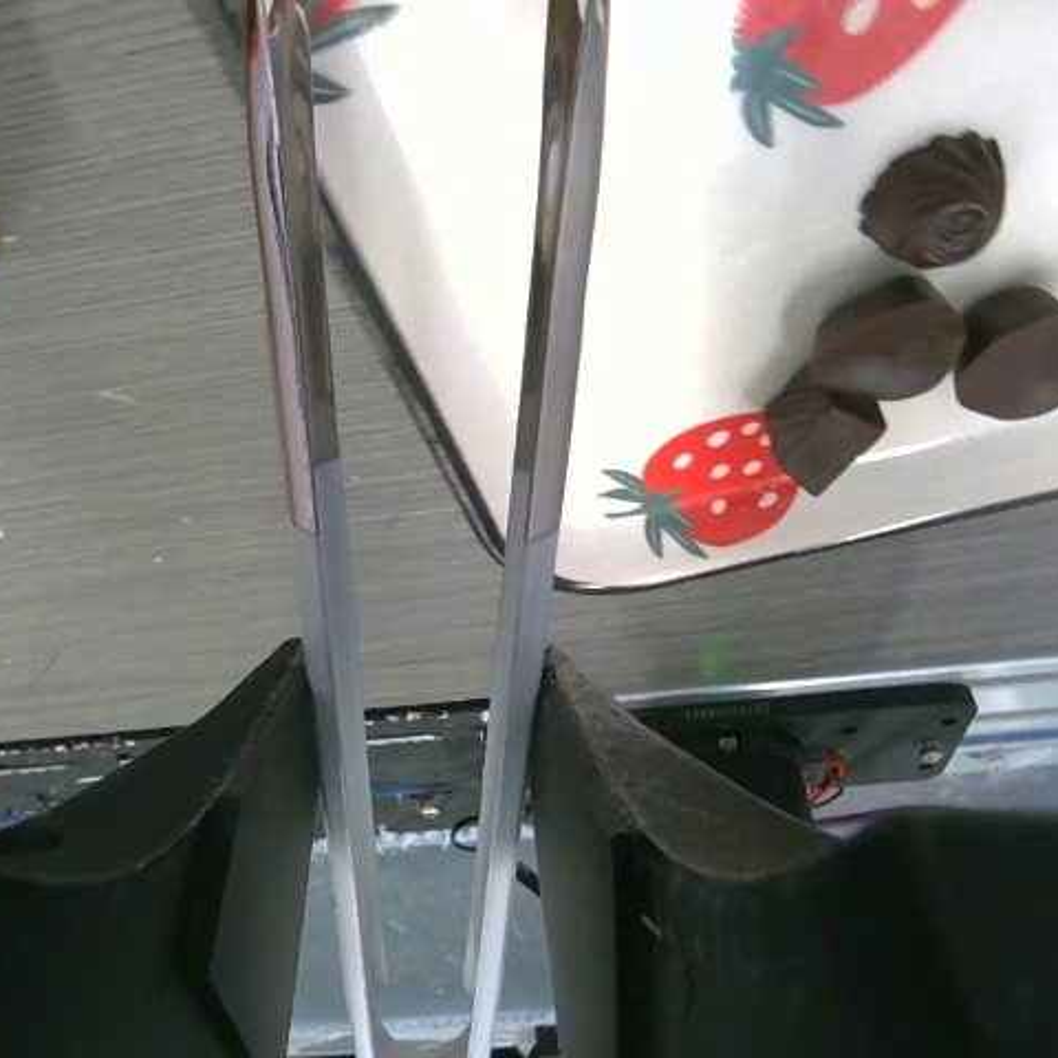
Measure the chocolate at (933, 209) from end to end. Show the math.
Actual span ≈ 2.6 cm
Edges: (924, 146), (942, 266)
Apparent span = √((942 − 924)² + (266 − 146)²) = 121 px
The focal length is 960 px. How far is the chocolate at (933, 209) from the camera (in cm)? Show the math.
Depth = focal length × actual span / apparent span = 960 × 2.6 / 121 = 20.6 cm
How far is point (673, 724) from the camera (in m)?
0.389
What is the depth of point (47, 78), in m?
0.193
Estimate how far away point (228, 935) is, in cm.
7.9
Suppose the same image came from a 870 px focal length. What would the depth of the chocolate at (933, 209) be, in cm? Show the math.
Depth = focal length × actual span / apparent span = 870 × 2.6 / 121 = 18.7 cm
